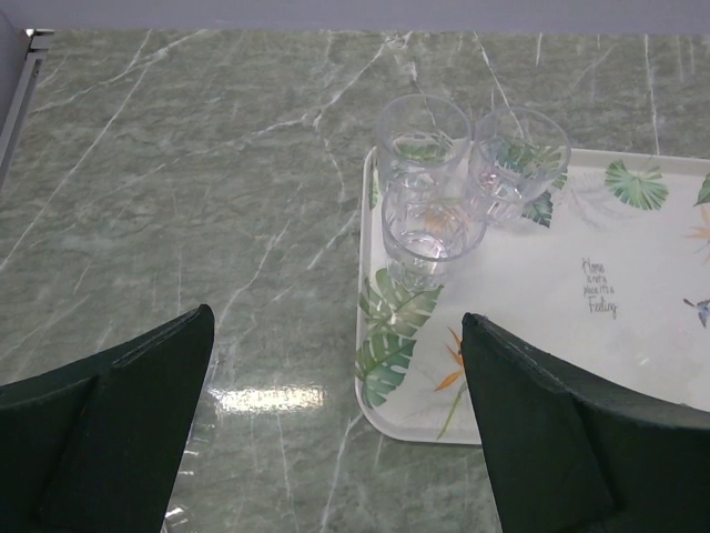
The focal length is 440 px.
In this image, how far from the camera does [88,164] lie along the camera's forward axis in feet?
1.493

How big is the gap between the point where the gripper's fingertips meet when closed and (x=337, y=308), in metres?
0.257

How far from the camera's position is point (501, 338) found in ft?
0.381

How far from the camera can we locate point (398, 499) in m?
0.344

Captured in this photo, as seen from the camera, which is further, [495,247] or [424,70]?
[424,70]

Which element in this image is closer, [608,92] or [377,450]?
[377,450]

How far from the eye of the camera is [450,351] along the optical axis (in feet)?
1.275

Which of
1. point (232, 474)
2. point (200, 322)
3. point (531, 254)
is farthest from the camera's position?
point (531, 254)

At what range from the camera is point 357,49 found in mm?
546

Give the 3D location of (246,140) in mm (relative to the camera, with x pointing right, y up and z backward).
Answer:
(-118, 142, -479)

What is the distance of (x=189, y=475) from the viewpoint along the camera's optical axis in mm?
343

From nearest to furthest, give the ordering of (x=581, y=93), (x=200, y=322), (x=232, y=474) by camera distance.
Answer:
(x=200, y=322), (x=232, y=474), (x=581, y=93)

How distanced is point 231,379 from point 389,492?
0.161 metres

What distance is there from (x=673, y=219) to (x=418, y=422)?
0.354 meters

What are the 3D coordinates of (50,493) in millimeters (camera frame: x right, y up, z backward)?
(-51, -38, -72)

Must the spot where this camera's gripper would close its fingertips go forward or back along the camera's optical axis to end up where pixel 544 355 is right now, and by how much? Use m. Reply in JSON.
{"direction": "back", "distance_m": 0.046}

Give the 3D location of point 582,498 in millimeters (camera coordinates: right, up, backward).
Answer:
(38, -38, -71)

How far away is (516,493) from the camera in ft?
0.327

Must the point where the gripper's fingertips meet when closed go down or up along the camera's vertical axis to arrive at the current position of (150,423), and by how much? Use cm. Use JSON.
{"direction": "down", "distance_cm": 2.0}

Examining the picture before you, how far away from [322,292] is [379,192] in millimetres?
125

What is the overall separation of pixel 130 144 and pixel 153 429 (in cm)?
44.6

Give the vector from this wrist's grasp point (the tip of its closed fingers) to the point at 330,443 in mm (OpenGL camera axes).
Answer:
(-13, -126, -209)

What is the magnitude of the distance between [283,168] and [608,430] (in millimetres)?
439

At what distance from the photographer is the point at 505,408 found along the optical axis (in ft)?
0.350

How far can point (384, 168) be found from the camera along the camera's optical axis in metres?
0.464

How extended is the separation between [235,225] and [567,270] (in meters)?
0.332
